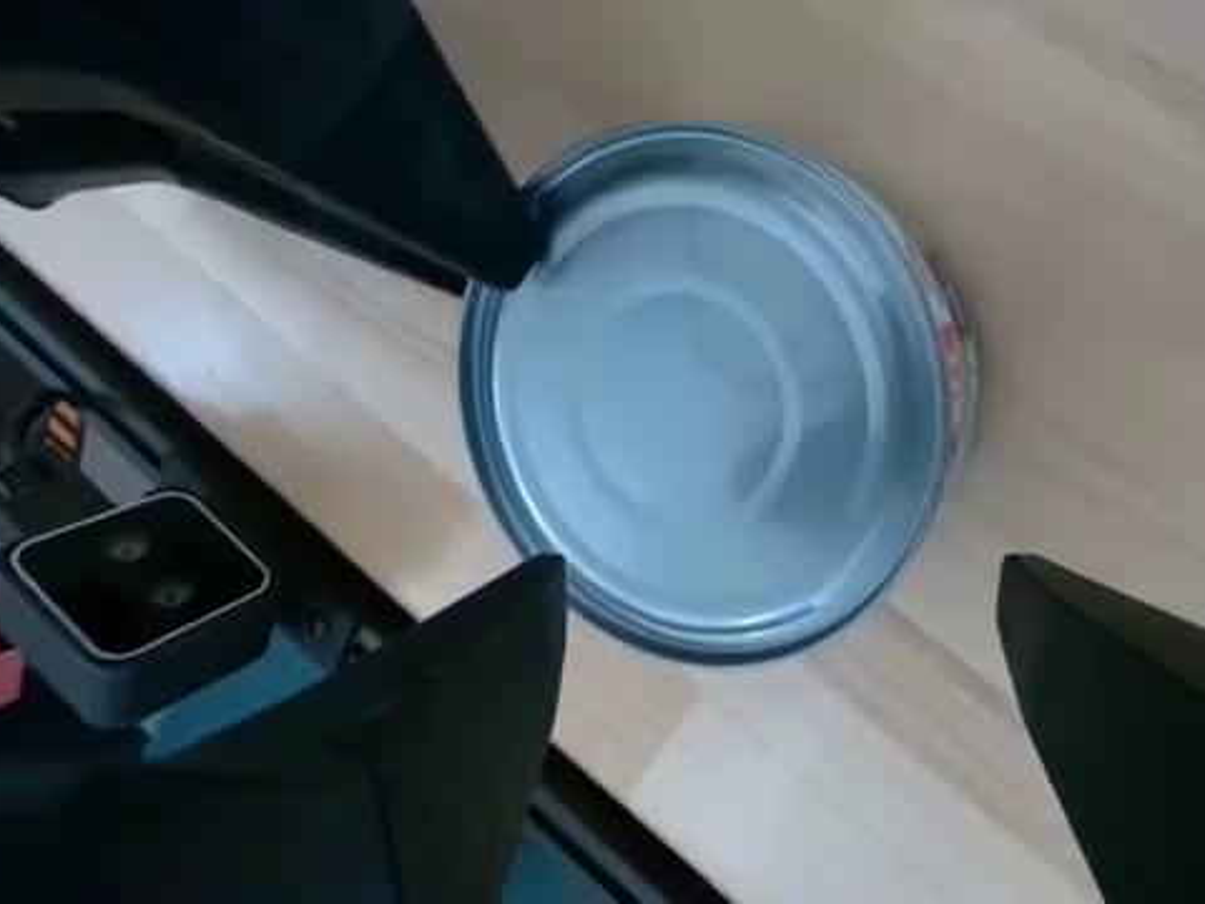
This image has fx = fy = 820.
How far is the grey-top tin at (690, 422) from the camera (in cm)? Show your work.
True size ~ 8.4 cm
Opposite edges: (592, 619), (820, 163)
Size in pixels = sqrt((820 - 592)**2 + (619 - 163)**2) = 510 px
Depth = focal length * true size / size in pixels = 820 * 8.4 / 510 = 13.5 cm
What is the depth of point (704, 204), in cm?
12.1
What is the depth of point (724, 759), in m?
0.196
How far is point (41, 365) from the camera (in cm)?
25.7
